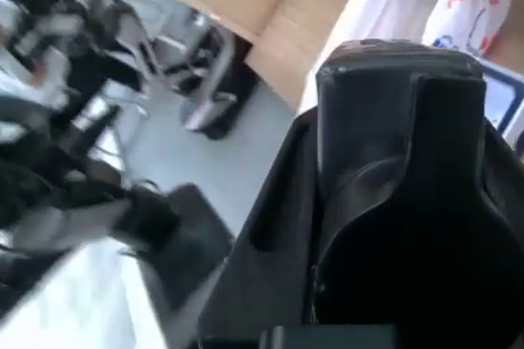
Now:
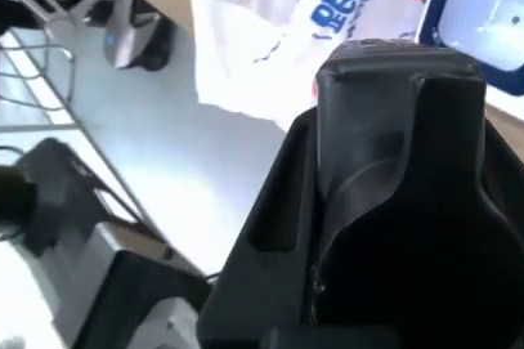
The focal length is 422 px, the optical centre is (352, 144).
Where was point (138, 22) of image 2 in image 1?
[217, 98]
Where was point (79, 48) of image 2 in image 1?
[157, 109]
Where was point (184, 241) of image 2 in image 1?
hidden
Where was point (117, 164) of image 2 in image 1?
hidden
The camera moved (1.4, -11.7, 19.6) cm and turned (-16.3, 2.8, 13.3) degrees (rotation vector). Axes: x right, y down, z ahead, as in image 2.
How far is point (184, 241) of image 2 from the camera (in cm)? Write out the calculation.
In image 1: hidden, so can't triangulate
Depth by eye ~ 182.8 cm
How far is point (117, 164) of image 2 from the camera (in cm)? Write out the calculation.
In image 1: hidden, so can't triangulate
Depth by eye ~ 218.2 cm
